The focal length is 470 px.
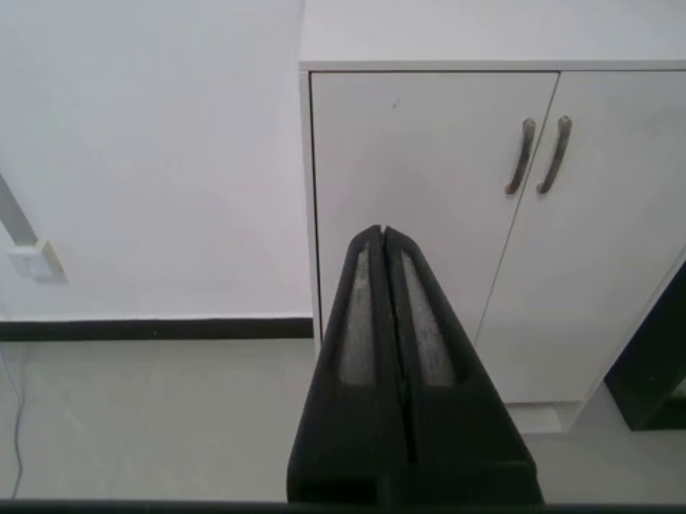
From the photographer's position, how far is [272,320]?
1117mm

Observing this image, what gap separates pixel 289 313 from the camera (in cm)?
111.9

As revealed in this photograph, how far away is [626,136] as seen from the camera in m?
0.513

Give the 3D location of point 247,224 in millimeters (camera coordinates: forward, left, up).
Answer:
(929, 188, 63)

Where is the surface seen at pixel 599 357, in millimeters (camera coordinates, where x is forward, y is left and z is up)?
(801, -438, -172)

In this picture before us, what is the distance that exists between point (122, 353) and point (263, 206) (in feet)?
1.790

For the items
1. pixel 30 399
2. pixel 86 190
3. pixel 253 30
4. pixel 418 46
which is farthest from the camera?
pixel 30 399

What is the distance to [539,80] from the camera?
0.466 meters

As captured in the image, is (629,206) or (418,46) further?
(629,206)

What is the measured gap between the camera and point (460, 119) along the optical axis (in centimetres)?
48.7

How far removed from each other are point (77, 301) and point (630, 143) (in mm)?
1093

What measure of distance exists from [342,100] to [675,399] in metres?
0.956

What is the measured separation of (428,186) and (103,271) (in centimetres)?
77.2

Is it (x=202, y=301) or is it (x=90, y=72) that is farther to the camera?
(x=202, y=301)

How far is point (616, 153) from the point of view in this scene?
52.8 centimetres

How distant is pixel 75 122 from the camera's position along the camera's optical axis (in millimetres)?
773

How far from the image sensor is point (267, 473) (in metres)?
0.942

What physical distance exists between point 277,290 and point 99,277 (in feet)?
1.260

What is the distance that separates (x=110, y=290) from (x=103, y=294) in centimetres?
2.6

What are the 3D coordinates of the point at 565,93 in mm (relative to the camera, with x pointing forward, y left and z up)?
(477, -224, 165)

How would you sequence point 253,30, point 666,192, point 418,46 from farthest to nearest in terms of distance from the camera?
point 253,30 > point 666,192 > point 418,46

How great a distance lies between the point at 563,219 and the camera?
1.934 feet
